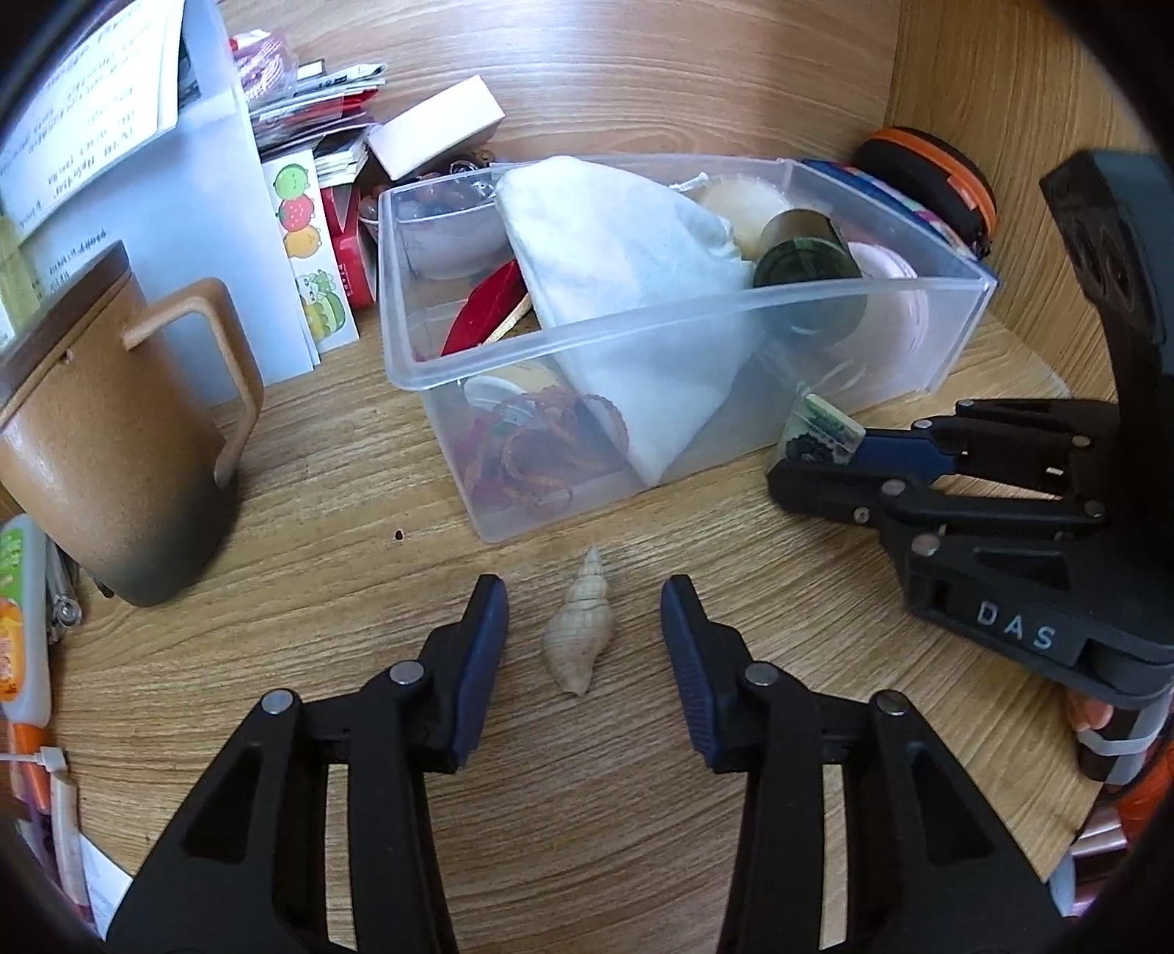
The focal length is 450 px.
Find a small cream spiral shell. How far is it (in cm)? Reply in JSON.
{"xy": [579, 632], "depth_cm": 11.3}
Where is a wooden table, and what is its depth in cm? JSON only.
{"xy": [660, 844], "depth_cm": 8.4}
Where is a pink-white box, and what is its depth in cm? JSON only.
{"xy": [440, 125], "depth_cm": 17.7}
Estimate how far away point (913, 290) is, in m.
0.115
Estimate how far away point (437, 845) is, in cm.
8.1
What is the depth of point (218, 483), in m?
0.126
